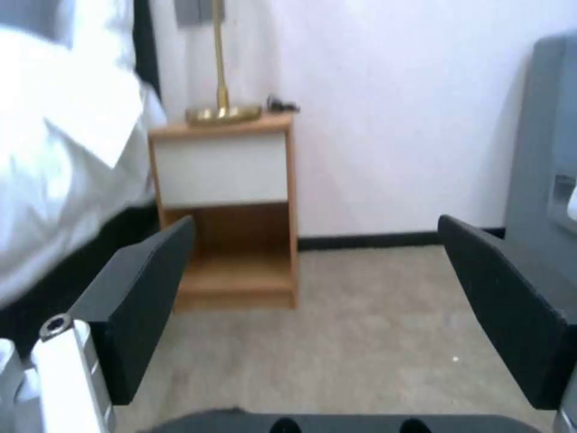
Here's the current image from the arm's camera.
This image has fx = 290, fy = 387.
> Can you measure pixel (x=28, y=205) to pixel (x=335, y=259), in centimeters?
About 91.1 centimeters
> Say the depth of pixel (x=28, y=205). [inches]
About 17.9 inches
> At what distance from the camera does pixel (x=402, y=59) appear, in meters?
About 1.011 meters
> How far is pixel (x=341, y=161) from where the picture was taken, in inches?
About 43.7 inches
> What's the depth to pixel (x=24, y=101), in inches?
About 19.3 inches
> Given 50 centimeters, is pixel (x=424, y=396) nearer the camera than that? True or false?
False
